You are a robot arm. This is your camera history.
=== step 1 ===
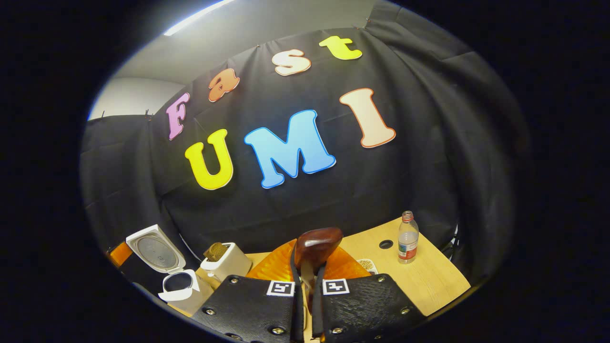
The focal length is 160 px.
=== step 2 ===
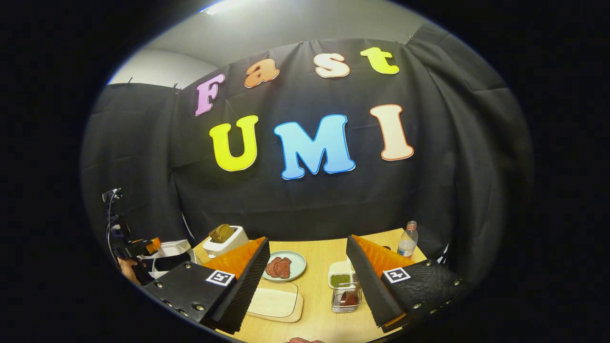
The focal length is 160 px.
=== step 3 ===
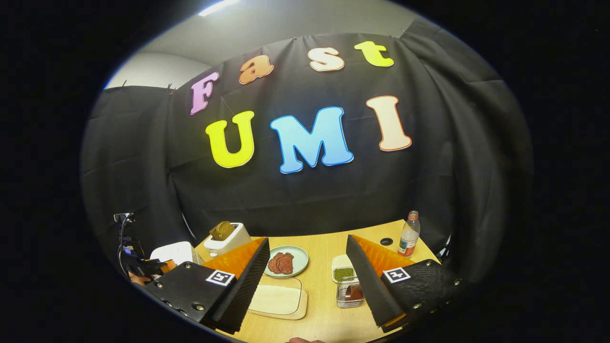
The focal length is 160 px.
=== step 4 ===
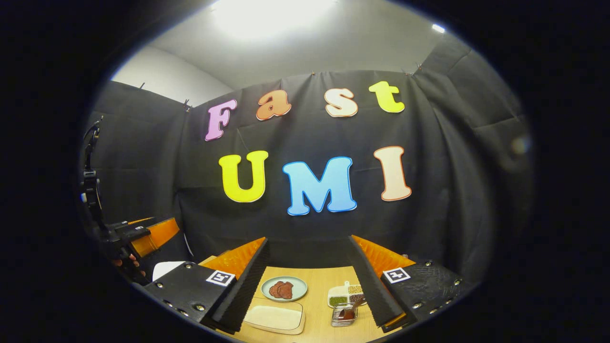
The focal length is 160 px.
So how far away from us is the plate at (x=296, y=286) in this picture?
19.1 inches.
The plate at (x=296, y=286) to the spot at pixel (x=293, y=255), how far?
8.4 inches.
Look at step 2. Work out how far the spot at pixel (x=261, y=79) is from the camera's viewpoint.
25.6 inches.
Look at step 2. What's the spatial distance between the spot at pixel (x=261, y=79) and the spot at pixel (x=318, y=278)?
41.4 inches.
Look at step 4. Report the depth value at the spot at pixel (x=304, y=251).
26.8 inches.
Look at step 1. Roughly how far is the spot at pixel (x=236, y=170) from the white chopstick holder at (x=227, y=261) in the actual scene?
17.5 inches.
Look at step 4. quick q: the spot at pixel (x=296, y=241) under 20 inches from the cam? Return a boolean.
False
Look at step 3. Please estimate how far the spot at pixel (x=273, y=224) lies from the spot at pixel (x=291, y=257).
9.9 inches.
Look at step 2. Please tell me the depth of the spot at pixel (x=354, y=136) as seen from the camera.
24.4 inches.
